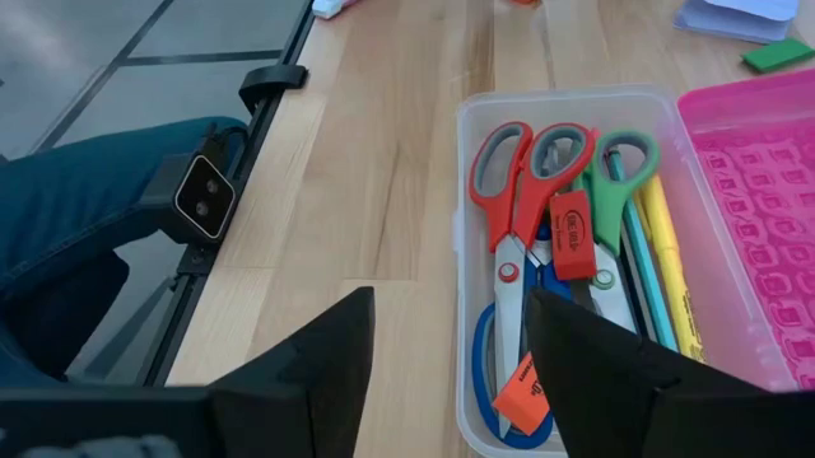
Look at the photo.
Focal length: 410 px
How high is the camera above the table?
22.0 cm
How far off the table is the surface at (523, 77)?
0.0 cm
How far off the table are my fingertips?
11.8 cm
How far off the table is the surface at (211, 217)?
2.1 cm
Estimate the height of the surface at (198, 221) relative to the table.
2.9 cm
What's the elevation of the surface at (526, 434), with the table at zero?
2.1 cm
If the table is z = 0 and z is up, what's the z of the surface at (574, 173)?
2.6 cm
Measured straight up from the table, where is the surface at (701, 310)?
1.6 cm
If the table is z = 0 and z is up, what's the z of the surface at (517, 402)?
2.6 cm
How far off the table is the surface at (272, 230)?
0.0 cm
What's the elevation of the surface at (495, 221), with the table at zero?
1.8 cm
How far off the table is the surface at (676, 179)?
2.4 cm
